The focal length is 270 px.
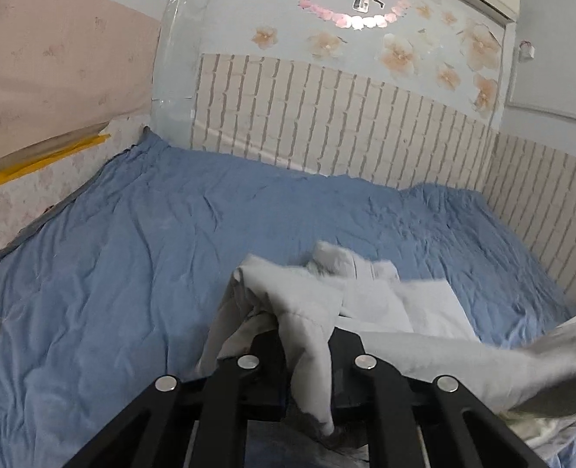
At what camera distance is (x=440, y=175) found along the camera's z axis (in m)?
1.432

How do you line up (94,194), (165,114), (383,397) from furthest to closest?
(165,114), (94,194), (383,397)

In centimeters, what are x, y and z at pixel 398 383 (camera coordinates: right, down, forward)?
(3.1, 4.2, 6.2)

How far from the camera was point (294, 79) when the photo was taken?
1.244 m

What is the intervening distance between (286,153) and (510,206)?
1341 mm

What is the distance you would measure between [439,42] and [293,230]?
140.3 cm

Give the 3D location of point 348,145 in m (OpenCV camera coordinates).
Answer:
(0.328, -0.496, 1.399)

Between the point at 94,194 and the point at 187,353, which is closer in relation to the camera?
the point at 187,353

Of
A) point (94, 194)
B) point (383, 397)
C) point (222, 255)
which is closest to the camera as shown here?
point (383, 397)

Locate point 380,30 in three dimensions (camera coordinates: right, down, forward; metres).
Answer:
(0.472, -1.119, 1.073)

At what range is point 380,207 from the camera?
1162 millimetres

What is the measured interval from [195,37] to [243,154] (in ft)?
2.516

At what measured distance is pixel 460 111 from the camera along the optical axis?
1.233 metres

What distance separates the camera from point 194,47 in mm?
1134

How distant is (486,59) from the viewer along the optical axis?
103.7 cm

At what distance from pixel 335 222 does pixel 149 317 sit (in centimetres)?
70.3

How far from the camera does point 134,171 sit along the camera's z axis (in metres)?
1.006

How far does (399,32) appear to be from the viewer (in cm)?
106.3

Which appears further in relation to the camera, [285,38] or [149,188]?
[285,38]

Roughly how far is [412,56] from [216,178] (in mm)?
1244

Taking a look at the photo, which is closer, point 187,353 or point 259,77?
point 187,353

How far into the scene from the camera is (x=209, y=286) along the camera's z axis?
1.743 feet

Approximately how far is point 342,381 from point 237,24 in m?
1.587
